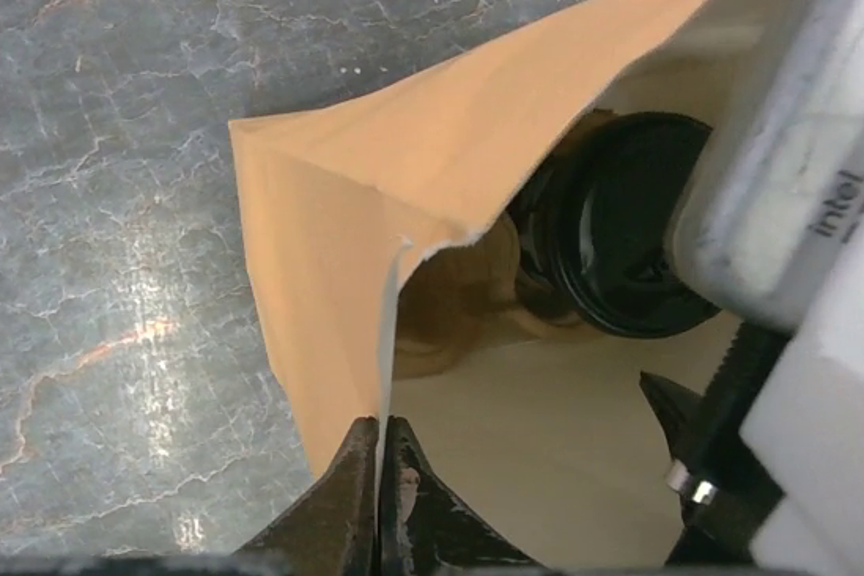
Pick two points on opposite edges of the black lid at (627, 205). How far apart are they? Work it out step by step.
Actual size: about 8.6 cm
Endpoints: (624, 117), (632, 336)
Size in pixels = sqrt((632 - 624)^2 + (336 - 117)^2) = 219 px
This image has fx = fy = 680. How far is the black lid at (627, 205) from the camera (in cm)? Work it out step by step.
Distance = focal length * actual size / size in pixels = 680 * 8.6 / 219 = 26.7 cm
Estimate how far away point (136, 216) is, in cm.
34.4
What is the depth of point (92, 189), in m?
0.34
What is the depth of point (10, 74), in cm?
32.3
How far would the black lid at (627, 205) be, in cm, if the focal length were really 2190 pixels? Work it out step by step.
Distance = focal length * actual size / size in pixels = 2190 * 8.6 / 219 = 86.0 cm
